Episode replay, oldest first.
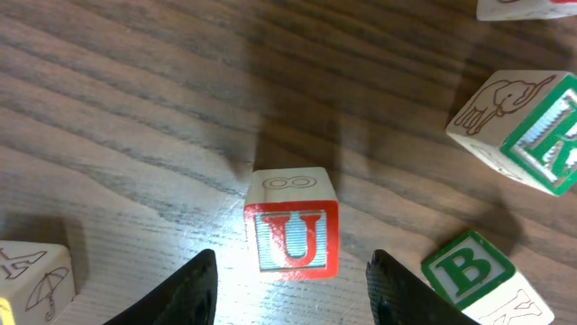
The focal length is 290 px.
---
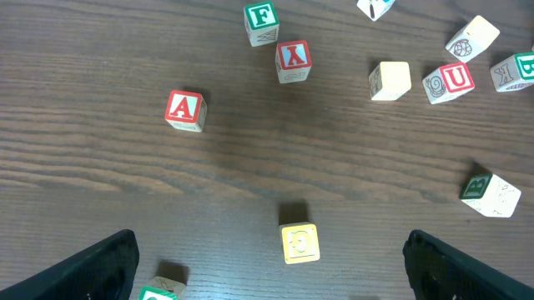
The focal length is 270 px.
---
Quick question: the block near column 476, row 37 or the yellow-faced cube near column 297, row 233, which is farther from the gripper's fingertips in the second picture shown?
block
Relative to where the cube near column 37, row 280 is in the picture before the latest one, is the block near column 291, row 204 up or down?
up
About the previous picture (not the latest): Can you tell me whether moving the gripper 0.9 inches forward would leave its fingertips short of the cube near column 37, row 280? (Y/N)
N
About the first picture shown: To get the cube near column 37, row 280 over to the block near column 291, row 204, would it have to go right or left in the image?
right
